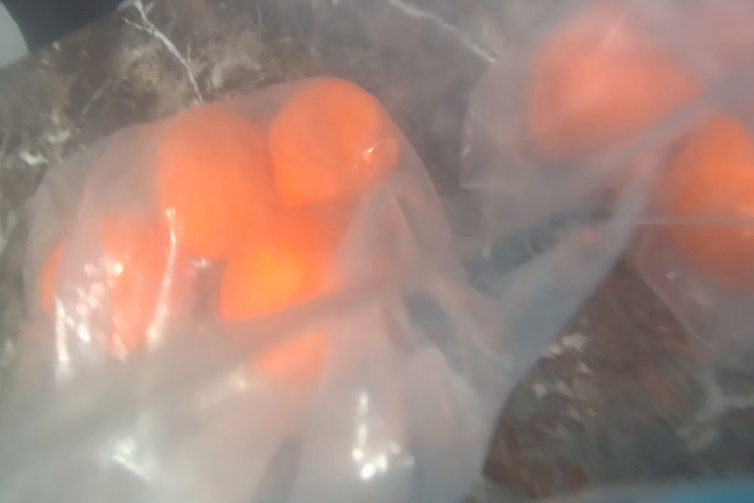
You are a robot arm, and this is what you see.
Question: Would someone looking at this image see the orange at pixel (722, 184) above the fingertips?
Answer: Yes.

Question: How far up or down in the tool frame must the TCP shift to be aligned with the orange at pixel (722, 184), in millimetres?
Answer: Up by 41 millimetres.

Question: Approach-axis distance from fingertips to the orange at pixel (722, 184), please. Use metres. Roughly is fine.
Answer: Roughly 0.08 metres.

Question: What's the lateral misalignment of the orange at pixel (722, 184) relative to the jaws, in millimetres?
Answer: Right by 149 millimetres.

